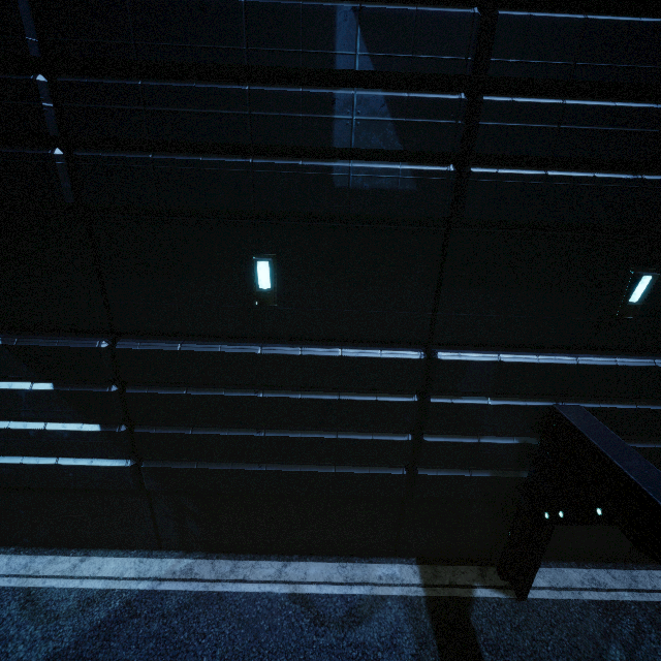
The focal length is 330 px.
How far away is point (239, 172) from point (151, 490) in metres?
6.94

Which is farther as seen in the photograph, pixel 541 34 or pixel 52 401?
pixel 52 401

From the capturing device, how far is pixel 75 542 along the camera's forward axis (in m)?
8.33

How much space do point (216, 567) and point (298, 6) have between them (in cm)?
1106

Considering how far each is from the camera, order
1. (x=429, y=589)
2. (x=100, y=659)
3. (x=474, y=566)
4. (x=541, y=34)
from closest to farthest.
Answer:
(x=541, y=34), (x=100, y=659), (x=429, y=589), (x=474, y=566)

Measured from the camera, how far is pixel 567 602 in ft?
25.4

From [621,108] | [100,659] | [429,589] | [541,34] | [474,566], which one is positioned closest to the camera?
[541,34]

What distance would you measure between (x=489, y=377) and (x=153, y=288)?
6.45m

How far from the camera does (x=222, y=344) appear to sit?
623cm

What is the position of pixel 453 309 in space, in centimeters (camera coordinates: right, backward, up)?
(227, -607, 39)

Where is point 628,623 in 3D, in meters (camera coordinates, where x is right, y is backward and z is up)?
(6.66, -7.39, -6.54)

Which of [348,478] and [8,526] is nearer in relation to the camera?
[348,478]

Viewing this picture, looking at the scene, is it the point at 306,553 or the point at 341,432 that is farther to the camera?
the point at 306,553

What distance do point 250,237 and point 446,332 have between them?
13.0 feet

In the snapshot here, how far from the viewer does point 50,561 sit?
8156mm

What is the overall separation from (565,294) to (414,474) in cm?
471

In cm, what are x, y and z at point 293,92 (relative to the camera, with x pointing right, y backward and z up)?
(-52, -467, 336)

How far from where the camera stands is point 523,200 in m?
5.19

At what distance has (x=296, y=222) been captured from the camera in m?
5.51

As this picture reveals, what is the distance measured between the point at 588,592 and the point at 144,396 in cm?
1117

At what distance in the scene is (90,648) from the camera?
21.8 ft

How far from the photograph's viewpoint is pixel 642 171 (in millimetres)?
5234

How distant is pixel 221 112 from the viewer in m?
4.75
